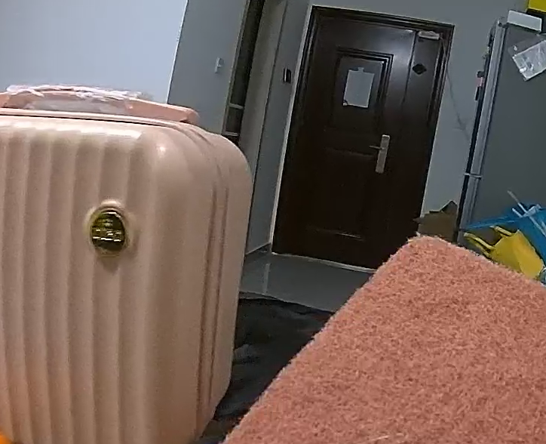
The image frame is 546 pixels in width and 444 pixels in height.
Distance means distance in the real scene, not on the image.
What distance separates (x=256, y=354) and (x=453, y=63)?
3.816 metres

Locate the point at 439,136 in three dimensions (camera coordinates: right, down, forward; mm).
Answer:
(1328, -721, 4444)

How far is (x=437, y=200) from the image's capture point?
4.509 metres

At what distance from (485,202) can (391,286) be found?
276.0cm

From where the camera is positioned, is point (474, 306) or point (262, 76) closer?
point (474, 306)

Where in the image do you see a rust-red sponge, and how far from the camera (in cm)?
[412, 443], 11.5 cm

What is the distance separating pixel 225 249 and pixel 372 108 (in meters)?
4.367

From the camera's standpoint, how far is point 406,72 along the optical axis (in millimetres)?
4455

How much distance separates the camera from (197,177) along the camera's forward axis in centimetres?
32.1

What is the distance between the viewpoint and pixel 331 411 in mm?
126

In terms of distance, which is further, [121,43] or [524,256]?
[121,43]

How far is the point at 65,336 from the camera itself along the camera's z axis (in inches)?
12.86

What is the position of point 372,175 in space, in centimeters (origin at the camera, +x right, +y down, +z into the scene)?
(81.0, -38.9, 462.7)

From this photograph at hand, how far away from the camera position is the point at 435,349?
131 millimetres

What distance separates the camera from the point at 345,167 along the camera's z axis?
15.334 ft

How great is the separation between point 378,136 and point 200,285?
4.387m

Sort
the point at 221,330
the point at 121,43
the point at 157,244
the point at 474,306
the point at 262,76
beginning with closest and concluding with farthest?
the point at 474,306 → the point at 157,244 → the point at 221,330 → the point at 121,43 → the point at 262,76

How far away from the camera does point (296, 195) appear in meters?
4.805
